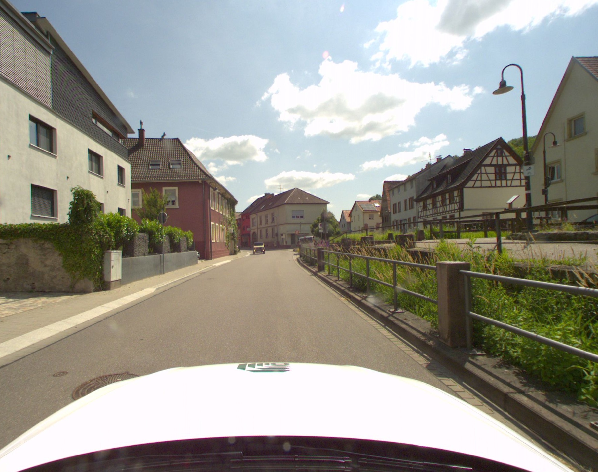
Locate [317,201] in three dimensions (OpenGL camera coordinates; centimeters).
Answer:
(327, 667, -6477)

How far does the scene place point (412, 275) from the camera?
7.38 meters

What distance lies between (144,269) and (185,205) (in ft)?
52.1

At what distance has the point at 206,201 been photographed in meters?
28.5

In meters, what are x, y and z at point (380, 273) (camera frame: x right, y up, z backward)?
(2.09, -0.98, -8.85)

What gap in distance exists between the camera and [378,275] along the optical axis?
852 cm

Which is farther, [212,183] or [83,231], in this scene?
[212,183]

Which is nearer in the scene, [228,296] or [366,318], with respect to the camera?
[366,318]

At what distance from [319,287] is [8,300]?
875 centimetres

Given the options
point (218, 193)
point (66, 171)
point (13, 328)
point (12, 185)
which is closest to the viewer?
point (13, 328)

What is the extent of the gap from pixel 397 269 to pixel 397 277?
0.65 metres

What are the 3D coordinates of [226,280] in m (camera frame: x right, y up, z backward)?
(-2.99, -1.79, -12.65)

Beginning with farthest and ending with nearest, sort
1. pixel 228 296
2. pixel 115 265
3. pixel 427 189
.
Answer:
pixel 427 189
pixel 115 265
pixel 228 296

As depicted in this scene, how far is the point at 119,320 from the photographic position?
19.6 ft

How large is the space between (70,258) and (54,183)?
677 centimetres

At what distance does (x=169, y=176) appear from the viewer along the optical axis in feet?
91.1

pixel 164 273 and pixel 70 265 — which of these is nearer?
pixel 70 265

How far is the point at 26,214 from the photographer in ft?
37.6

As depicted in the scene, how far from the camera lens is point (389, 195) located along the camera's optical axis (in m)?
64.8

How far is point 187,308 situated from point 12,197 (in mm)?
9403

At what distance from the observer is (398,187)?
58040mm

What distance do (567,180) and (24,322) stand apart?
31267 mm

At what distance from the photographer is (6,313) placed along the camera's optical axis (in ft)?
20.2
